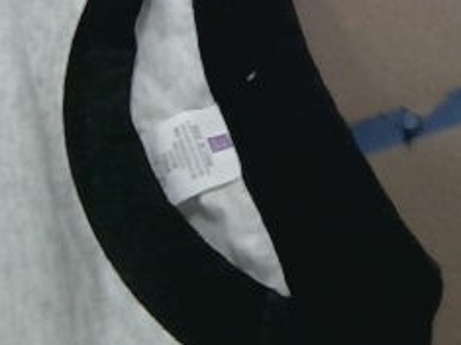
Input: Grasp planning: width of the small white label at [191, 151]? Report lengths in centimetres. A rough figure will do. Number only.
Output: 2
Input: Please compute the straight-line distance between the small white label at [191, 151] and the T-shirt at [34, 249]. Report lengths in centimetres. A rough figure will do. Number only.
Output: 4
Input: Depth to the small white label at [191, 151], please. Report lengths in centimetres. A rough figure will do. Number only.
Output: 23
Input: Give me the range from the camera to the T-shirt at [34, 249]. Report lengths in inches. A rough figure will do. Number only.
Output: 9
